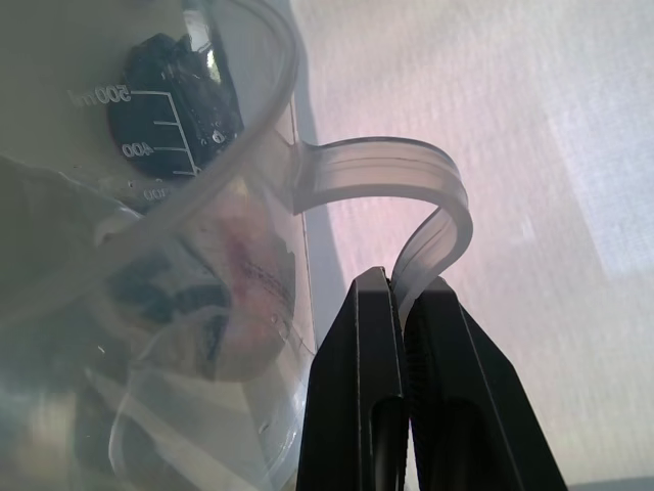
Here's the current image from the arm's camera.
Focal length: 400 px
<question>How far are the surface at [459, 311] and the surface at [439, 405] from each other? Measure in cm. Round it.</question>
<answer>2 cm</answer>
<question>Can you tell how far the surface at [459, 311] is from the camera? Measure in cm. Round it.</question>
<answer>7 cm</answer>
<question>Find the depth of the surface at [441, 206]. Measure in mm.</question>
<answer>78 mm</answer>
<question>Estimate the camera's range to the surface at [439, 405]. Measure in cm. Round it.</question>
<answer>6 cm</answer>
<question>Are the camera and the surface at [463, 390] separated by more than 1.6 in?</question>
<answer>yes</answer>
